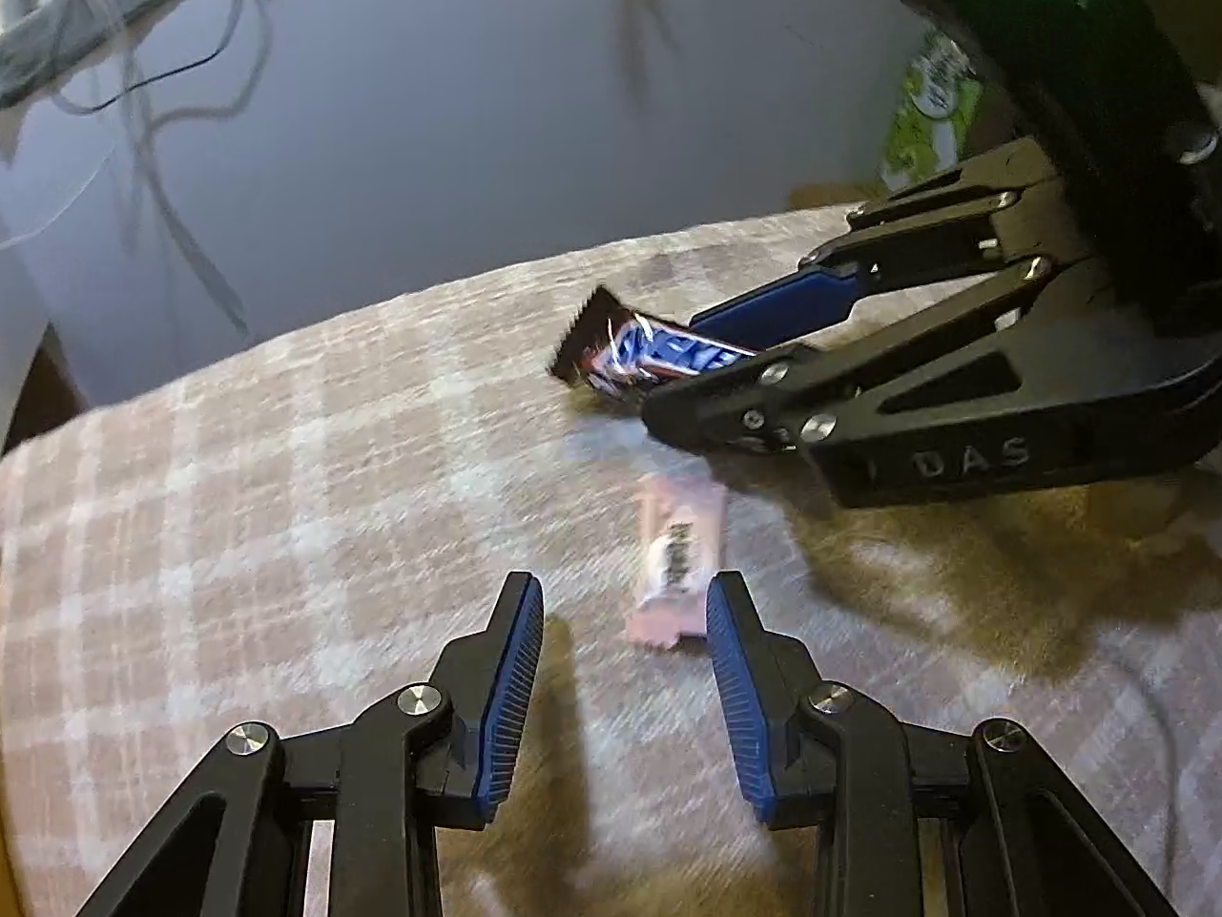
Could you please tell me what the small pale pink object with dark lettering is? It is a small wrapped item, most likely a snack or sweet in a pink wrapper.
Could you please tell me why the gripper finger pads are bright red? They aren't red; they're blue.
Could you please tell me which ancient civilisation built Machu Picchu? The Inca.
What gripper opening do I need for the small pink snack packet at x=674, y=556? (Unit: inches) about 0.8 inches
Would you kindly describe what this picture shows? Two black robotic grippers are working over a checked cloth, one of them at a shiny wrapped item and the other near a second small packet.
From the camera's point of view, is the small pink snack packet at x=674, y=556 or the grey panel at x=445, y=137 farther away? the grey panel
